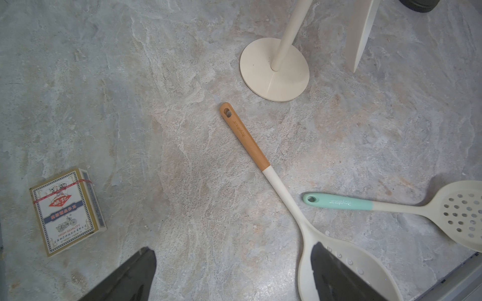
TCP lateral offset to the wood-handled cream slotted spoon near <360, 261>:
7.5 inches to the right.
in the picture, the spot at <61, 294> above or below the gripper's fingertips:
Below.
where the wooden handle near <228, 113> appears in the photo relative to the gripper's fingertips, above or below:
Above.
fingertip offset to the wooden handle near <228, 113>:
0.4 inches to the left, 0.9 inches up and 8.6 inches forward.
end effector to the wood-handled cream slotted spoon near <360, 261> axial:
3.8 inches.
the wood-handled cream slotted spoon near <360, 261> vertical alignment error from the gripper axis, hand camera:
6.1 inches down.
